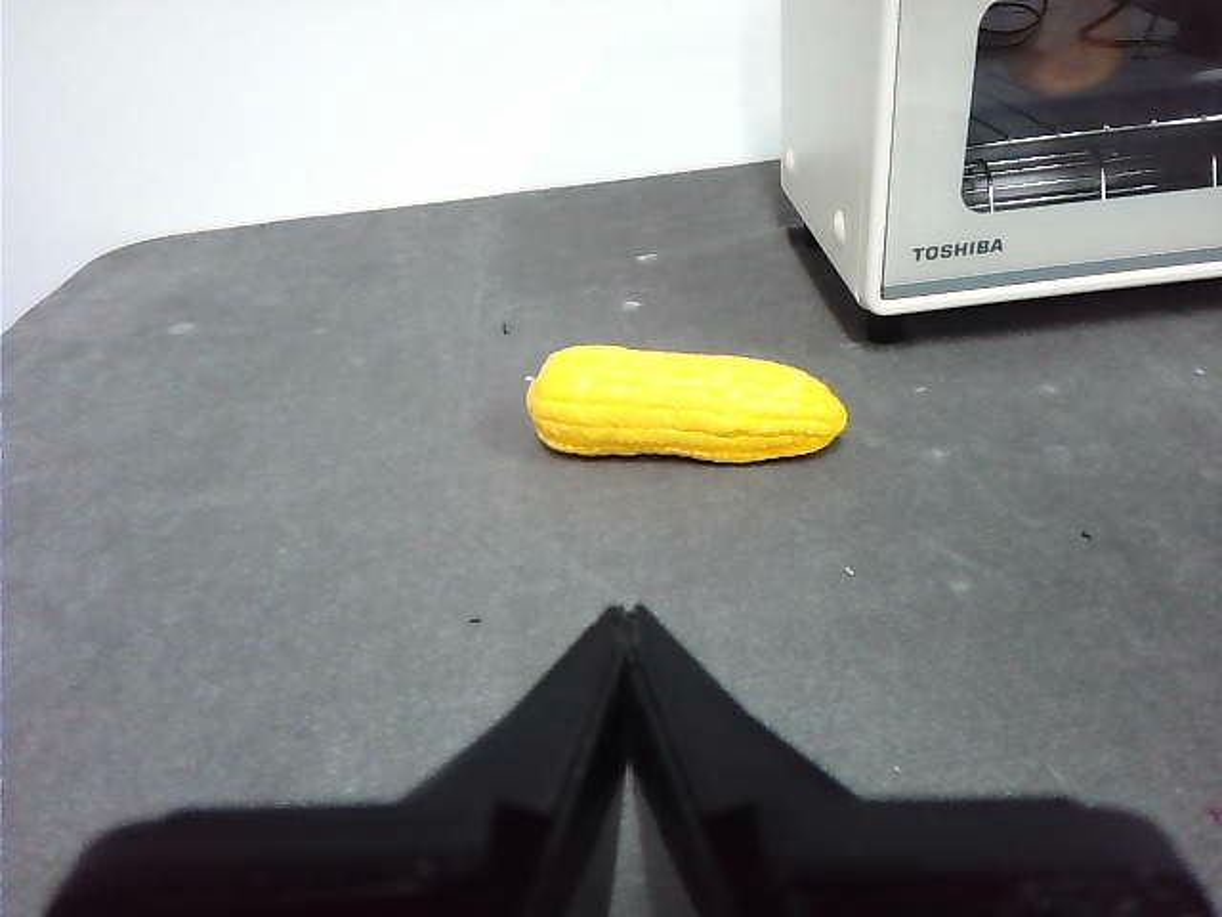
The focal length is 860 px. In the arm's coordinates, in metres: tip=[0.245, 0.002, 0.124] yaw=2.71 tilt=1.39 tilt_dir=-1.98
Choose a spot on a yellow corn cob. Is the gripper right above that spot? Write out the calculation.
Yellow corn cob: pixel (596, 400)
Where the gripper would land: below the image
Offset right in the image ≈ -0.021 m
Offset up in the image ≈ 0.234 m
Image right, in the arm's axes = (cos(yaw), sin(yaw)) = (cos(2.71), sin(2.71)) = (-0.908, 0.418)
Image up, in the arm's axes = (-sin(yaw), cos(yaw)) = (-0.418, -0.908)
Move = offset right × image right + offset up × image up = -0.021 × (-0.908, 0.418) + 0.234 × (-0.418, -0.908) = (-0.079, -0.221) m
Target = tip + move = (0.245, 0.002) + (-0.079, -0.221) = (0.166, -0.219) m
Length of the move = √((-0.079)² + (-0.221)²) = 0.235 m
Lined up (within 0.02 m)? 0.235 ≥ 0.02, so no
